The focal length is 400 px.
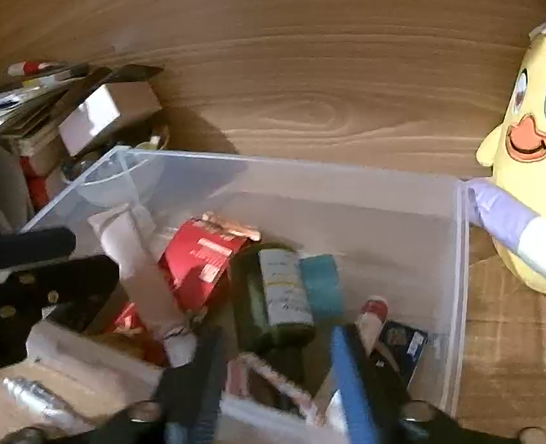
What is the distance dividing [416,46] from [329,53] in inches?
2.78

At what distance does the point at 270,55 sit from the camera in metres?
0.316

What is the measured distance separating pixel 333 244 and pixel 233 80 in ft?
0.567

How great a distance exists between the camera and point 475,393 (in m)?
0.181

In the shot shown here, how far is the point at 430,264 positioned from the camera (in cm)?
25.0

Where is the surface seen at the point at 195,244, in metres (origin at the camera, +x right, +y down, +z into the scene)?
(-0.052, 0.015, 0.264)

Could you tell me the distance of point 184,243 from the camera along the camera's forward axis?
0.268m

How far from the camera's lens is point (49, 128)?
0.324 meters

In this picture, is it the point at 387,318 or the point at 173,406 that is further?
the point at 387,318

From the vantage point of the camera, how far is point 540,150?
0.585 feet

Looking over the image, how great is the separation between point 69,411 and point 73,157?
0.232m

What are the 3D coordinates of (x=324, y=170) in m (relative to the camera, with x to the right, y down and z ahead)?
(0.031, -0.031, 0.239)

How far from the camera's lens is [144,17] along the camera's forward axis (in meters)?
0.319

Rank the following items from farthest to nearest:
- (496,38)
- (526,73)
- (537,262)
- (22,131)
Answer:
(22,131), (496,38), (526,73), (537,262)

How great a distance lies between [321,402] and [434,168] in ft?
0.776

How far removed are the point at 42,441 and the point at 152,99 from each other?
0.345m

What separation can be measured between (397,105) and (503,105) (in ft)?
0.298

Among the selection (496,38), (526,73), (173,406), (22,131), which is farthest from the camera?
(22,131)

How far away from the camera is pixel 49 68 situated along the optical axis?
353 millimetres

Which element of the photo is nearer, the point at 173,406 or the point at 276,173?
the point at 173,406

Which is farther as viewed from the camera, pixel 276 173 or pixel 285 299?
pixel 276 173

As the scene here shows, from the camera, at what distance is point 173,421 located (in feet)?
0.235

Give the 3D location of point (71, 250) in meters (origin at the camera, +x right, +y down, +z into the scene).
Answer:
(-0.113, 0.015, 0.203)
